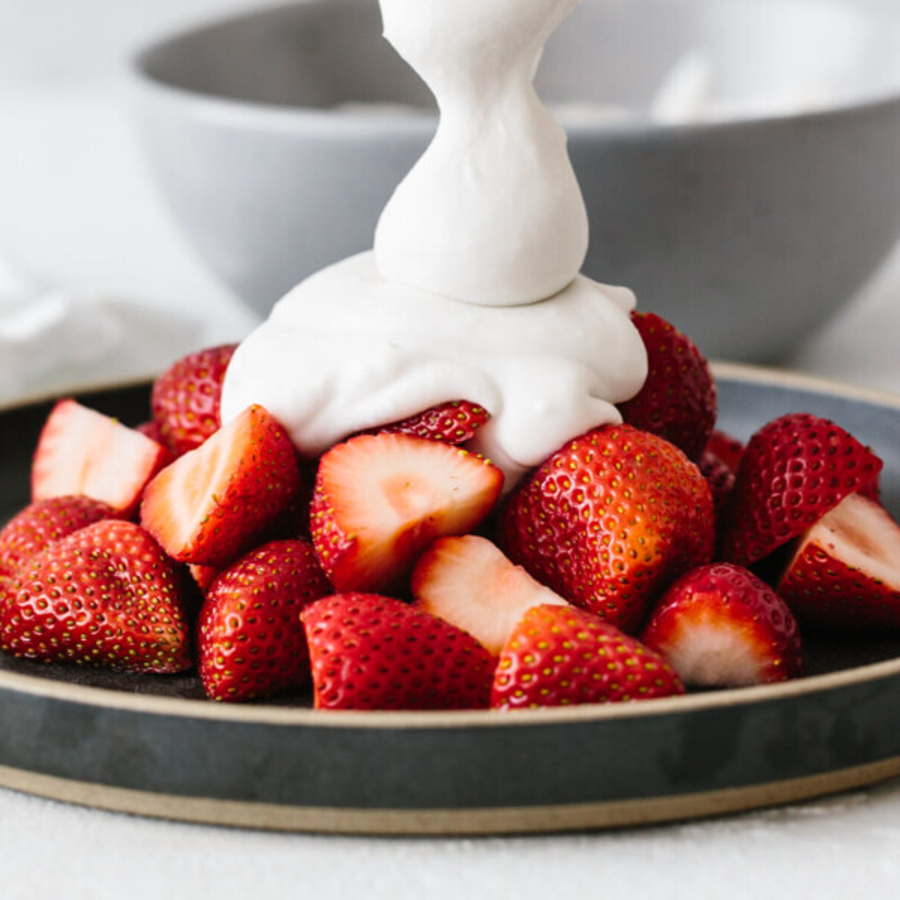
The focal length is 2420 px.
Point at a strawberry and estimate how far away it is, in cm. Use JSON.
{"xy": [611, 521], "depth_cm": 40.4}
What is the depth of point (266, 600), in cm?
40.3
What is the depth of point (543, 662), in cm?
37.6
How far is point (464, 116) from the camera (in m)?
0.425
